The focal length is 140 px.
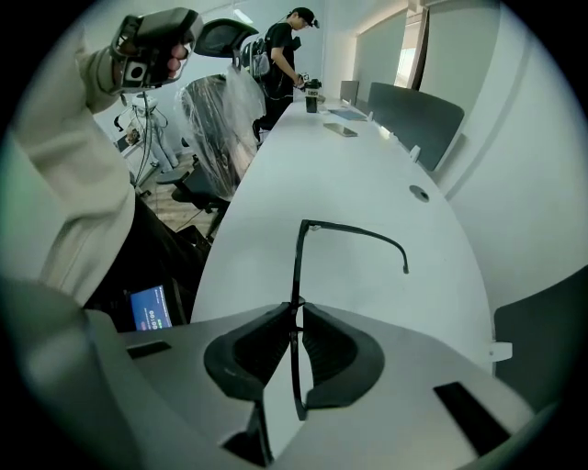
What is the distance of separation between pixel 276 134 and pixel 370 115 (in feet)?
2.315

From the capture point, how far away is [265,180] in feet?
1.042

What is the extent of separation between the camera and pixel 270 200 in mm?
283

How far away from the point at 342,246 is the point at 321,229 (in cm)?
4.8

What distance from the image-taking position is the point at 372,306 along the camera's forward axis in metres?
0.176

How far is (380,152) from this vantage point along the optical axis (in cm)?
41.3

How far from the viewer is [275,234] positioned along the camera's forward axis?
0.240 meters

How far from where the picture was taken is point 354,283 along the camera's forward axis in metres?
0.195

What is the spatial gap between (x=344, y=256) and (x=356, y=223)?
7.6cm

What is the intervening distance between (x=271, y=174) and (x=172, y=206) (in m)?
1.642

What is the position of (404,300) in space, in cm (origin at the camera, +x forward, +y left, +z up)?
(17.6, -17.3, -10.6)

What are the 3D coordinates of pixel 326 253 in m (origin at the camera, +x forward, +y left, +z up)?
(0.221, -0.049, -0.032)

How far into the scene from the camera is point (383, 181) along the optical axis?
324 mm

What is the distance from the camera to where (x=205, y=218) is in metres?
1.136

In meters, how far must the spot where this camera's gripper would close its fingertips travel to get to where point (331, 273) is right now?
0.115

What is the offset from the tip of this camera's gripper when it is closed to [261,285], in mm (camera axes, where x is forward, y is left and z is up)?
(89, 45, -22)

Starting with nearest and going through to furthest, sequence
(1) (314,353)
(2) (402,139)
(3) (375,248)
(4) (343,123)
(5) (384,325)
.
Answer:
1. (1) (314,353)
2. (5) (384,325)
3. (3) (375,248)
4. (2) (402,139)
5. (4) (343,123)

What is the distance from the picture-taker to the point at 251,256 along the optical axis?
0.719ft

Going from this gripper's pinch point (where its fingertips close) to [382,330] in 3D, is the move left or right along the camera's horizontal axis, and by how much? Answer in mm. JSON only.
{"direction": "right", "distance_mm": 126}

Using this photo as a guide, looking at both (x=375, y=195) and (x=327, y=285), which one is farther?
(x=375, y=195)

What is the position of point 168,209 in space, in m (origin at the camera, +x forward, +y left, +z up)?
(1.225, 1.443, 0.279)

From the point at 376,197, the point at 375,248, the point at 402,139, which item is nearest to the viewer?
the point at 375,248

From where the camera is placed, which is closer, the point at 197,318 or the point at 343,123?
the point at 197,318

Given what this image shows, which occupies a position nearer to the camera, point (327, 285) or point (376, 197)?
point (327, 285)

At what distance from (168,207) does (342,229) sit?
73.89 inches

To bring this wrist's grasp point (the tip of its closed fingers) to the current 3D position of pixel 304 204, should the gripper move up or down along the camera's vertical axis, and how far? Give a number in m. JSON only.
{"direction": "up", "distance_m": 0.114}

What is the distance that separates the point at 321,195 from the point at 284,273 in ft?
0.595
